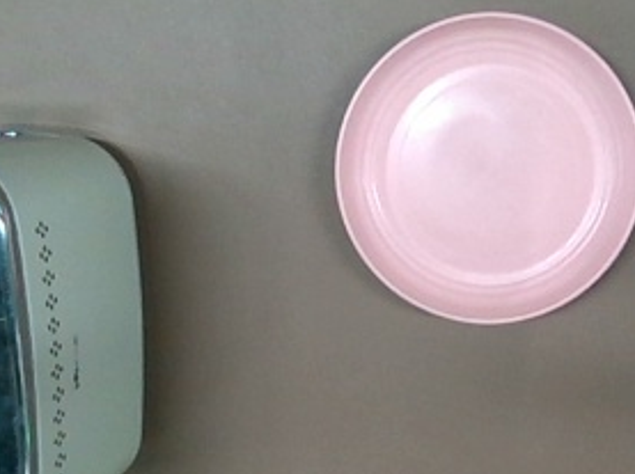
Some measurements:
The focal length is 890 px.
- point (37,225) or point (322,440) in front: Point (37,225).
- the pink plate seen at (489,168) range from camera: 58.8 cm.
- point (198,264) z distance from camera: 63.6 cm.
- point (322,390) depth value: 63.0 cm.
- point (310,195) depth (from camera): 61.5 cm.
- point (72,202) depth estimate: 54.1 cm.
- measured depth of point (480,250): 59.5 cm.
